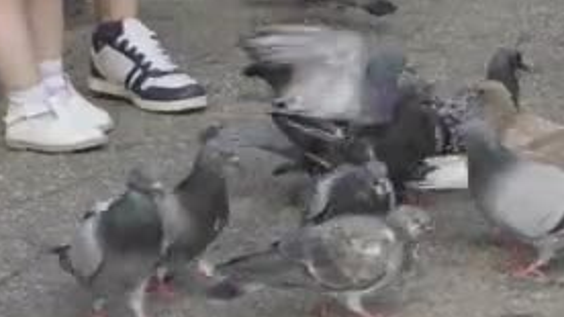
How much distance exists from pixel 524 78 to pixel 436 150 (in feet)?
5.69

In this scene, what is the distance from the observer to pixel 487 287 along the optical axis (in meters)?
8.48

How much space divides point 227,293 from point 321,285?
25 cm

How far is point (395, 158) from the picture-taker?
9.04 metres

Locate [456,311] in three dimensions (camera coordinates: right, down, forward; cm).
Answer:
(40, 35, 828)

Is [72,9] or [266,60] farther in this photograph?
[72,9]

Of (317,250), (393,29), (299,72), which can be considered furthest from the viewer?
(393,29)

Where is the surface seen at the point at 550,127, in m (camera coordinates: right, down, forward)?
(0.66, -0.08, 8.91)

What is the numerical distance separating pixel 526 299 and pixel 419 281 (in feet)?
1.01

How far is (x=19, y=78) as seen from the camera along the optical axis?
9797 millimetres

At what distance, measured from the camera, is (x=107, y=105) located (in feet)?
34.8

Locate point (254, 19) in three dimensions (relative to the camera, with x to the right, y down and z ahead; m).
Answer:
(-0.09, -0.46, 11.96)

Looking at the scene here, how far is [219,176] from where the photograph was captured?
8410mm

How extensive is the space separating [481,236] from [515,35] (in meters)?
2.71

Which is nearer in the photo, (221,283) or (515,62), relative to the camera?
(221,283)

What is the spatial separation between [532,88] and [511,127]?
186cm

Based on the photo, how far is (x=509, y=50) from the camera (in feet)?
36.2

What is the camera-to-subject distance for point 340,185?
27.8ft

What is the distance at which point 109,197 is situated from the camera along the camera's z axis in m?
9.45

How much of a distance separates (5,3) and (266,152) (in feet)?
2.65

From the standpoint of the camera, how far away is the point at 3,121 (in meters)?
10.4

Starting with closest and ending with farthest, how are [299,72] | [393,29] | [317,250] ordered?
[317,250], [299,72], [393,29]
